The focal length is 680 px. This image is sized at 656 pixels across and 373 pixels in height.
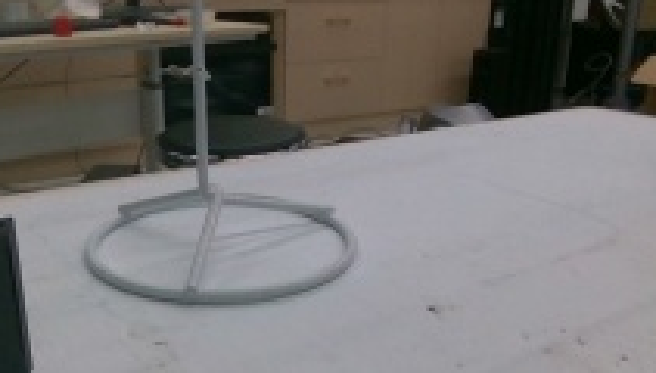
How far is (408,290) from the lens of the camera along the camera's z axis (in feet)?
1.012

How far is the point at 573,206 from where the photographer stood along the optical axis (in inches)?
16.85

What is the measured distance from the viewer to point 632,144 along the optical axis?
0.593 m

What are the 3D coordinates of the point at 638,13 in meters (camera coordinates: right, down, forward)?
(1.450, -0.806, 3.292)

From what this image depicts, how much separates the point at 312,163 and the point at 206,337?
0.261 meters

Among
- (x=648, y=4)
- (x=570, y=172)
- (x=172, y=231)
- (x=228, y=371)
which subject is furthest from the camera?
(x=648, y=4)

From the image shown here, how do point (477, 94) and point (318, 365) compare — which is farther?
point (477, 94)

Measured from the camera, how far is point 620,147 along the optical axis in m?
0.576

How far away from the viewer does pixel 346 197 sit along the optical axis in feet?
1.417

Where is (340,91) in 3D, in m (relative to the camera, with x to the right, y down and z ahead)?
(0.052, -0.440, 3.185)

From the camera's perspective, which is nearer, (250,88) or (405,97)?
(250,88)

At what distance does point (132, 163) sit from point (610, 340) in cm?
244.8

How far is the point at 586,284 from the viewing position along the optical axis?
0.321 metres

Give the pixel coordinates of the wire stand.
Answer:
[219, 244]

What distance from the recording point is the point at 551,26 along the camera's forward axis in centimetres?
151.0

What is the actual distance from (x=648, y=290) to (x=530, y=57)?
130.2 cm

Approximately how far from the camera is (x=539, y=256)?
1.151 feet

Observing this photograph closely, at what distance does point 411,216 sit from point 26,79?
6.839 feet
